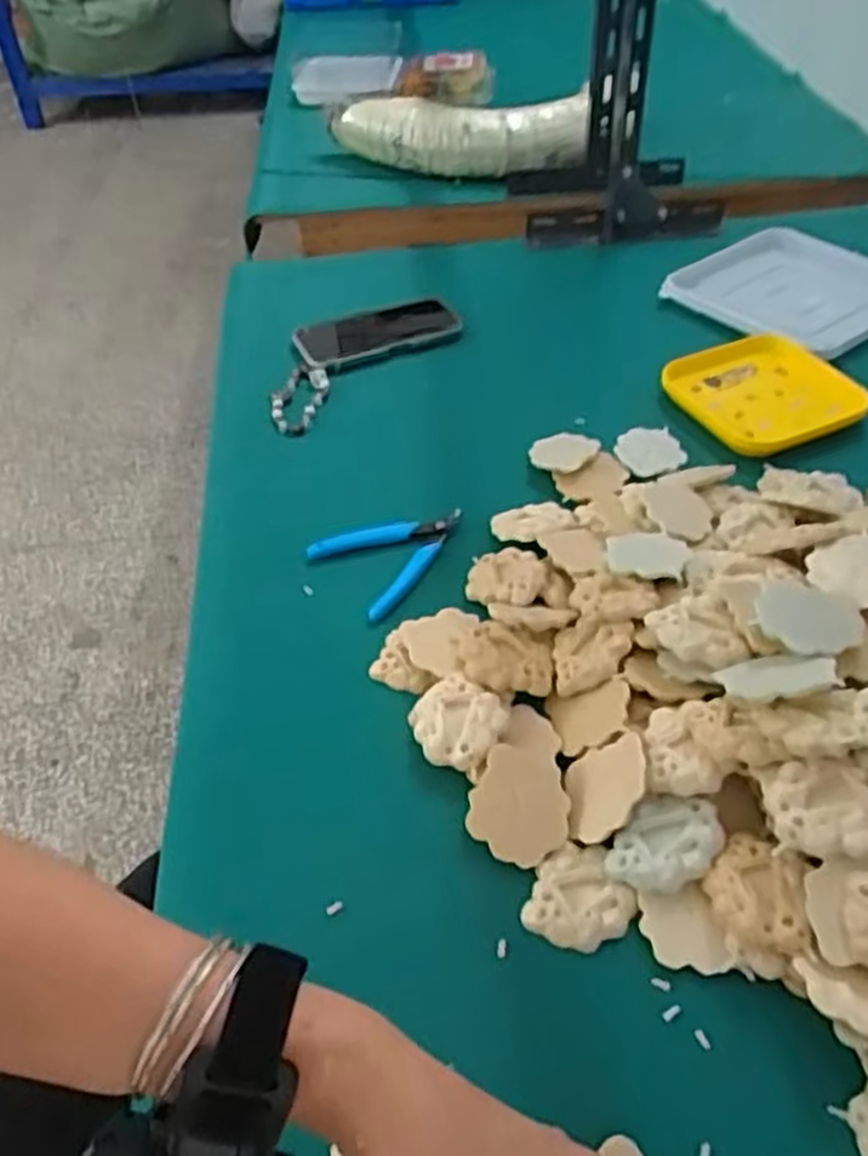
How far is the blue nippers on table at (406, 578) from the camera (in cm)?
68.9
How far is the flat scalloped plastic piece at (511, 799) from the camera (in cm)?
51.8
